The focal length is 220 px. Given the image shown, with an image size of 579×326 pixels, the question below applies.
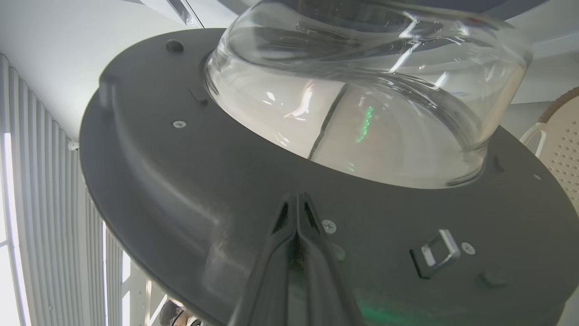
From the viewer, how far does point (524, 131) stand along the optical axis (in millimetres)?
476
